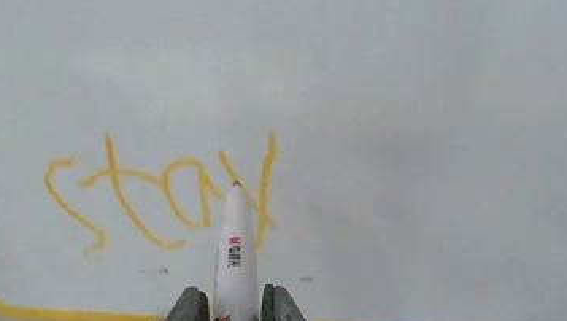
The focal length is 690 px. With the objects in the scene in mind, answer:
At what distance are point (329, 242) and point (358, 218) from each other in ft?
0.053

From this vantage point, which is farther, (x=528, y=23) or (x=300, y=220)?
(x=300, y=220)

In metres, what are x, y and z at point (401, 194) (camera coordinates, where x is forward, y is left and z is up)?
(0.257, -0.043, -0.013)

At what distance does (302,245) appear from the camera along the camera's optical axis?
10.90 inches

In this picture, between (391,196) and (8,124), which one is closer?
(391,196)

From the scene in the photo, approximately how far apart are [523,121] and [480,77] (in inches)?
0.83

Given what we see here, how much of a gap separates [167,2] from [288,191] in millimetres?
84

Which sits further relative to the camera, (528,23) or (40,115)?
(40,115)

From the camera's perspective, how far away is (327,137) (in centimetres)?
25.6

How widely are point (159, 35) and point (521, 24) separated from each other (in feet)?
0.415

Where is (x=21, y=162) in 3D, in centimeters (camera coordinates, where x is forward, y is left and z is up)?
(29.7, 11.5, -0.1)

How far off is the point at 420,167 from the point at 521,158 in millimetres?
35

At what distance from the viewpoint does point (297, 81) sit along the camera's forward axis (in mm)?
250

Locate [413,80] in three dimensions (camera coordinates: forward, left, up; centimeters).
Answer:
(23.9, -4.4, 2.7)

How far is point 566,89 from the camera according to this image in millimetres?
227

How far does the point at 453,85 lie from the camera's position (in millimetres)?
236

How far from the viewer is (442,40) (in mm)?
231

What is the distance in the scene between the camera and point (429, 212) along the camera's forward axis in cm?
25.6

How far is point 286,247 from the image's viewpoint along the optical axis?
0.279 metres

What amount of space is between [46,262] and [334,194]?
144mm

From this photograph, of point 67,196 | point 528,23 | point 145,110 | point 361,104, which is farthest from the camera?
point 67,196

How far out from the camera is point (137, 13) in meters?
0.256

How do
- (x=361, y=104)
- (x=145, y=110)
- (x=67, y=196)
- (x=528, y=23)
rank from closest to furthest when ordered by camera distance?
1. (x=528, y=23)
2. (x=361, y=104)
3. (x=145, y=110)
4. (x=67, y=196)
